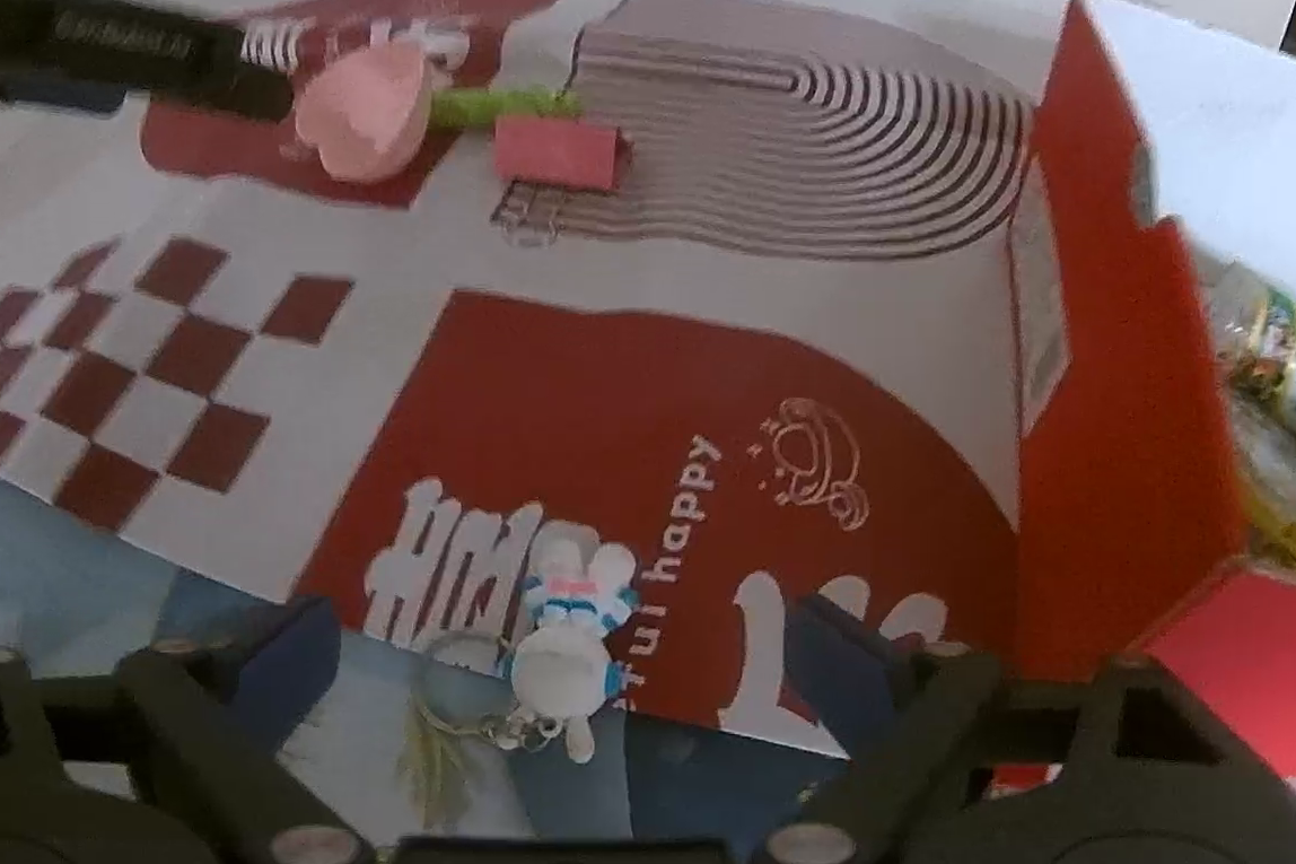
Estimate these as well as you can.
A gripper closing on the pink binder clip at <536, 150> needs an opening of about 2.7 cm.
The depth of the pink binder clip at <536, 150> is 32.5 cm.
